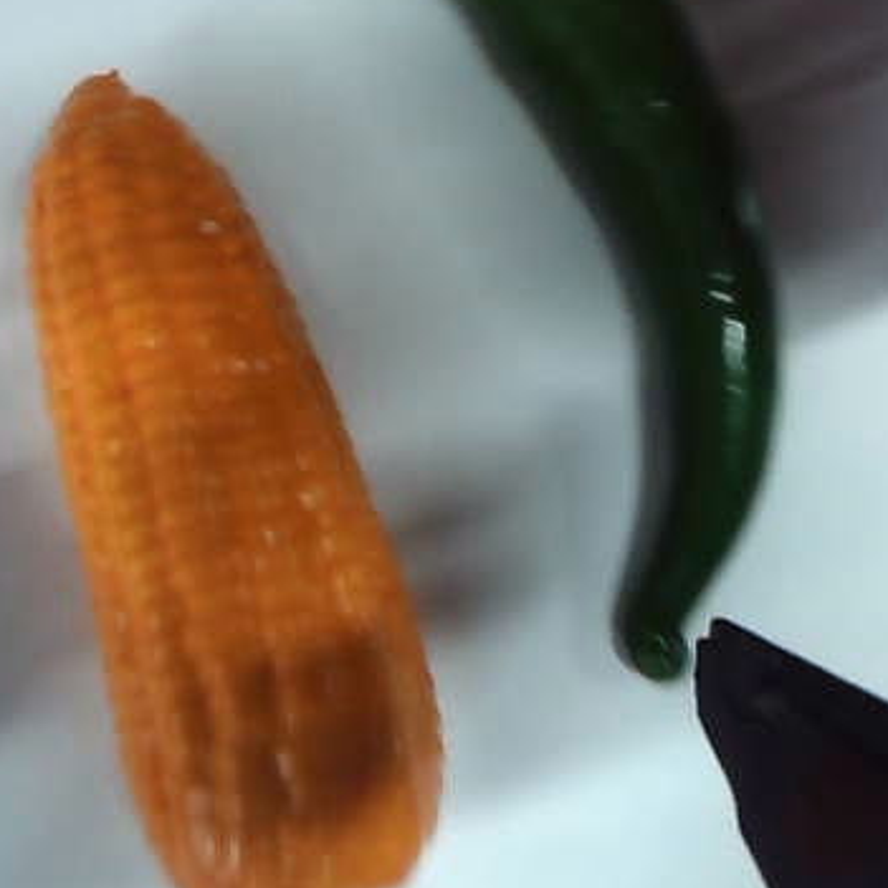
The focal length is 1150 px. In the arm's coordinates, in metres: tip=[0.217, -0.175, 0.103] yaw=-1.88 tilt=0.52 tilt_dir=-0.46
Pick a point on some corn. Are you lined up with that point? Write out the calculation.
Corn: at (259, 638)
Where the gripper would land: (297, 654)
Offset right in the picture ≈ -0.005 m
Offset up in the picture ≈ 0.003 m
Picture right, in the arm's axes = (cos(yaw), sin(yaw)) = (cos(-1.88), sin(-1.88)) = (-0.304, -0.953)
Picture up, in the arm's axes = (-sin(yaw), cos(yaw)) = (0.953, -0.304)
Move = offset right · picture right + offset up · picture up = -0.005 · (-0.304, -0.953) + 0.003 · (0.953, -0.304) = (0.004, 0.004) m
Target = tip + move = (0.217, -0.175) + (0.004, 0.004) = (0.221, -0.171) m
Length of the move = √(0.004² + 0.004²) = 0.006 m
Lined up (within 0.02 m)? 0.006 < 0.02, so yes
